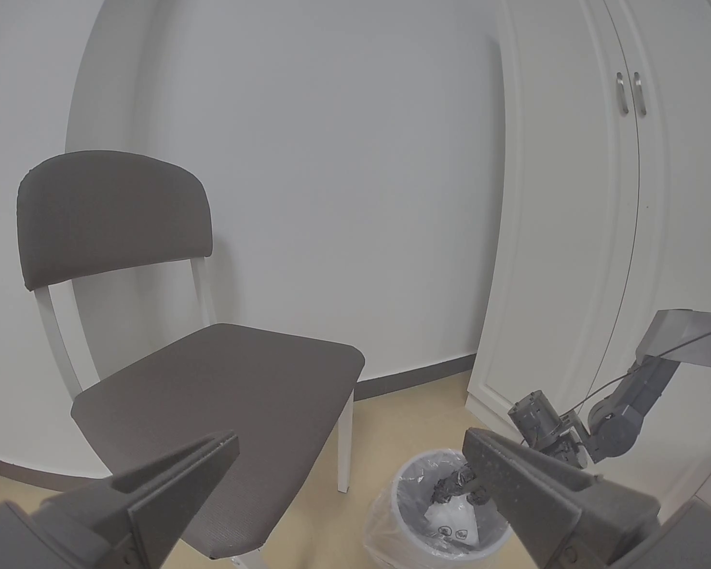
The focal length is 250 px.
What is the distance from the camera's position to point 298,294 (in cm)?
75.0

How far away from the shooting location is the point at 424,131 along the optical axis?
78.3cm

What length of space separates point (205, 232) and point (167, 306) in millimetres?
271

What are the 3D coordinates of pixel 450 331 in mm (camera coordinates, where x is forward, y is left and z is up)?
(1046, -415, -198)

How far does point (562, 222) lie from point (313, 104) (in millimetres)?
743

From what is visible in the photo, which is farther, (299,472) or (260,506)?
(299,472)

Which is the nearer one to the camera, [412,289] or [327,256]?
[327,256]

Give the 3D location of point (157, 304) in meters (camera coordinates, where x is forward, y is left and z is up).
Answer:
(0.578, 0.548, -0.044)

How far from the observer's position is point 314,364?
39.1 cm

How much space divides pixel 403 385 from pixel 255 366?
2.609 ft

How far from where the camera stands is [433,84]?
75.0 centimetres

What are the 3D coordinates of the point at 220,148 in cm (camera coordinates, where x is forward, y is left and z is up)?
(57.3, 35.0, 36.6)

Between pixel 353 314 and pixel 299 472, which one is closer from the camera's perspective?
pixel 299 472

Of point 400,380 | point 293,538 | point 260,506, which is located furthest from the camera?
point 400,380

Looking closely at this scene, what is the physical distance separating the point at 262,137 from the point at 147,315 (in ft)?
1.913

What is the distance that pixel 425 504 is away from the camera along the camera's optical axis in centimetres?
36.6

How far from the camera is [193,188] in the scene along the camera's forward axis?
46.6 cm

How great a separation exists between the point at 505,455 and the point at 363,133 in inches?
32.59

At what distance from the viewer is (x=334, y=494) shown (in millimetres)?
522

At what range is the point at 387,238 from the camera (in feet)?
2.704

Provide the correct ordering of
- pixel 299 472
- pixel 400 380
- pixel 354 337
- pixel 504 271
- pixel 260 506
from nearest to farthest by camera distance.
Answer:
pixel 260 506
pixel 299 472
pixel 504 271
pixel 354 337
pixel 400 380

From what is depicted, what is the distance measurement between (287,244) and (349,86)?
516 millimetres

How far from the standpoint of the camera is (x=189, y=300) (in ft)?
2.029
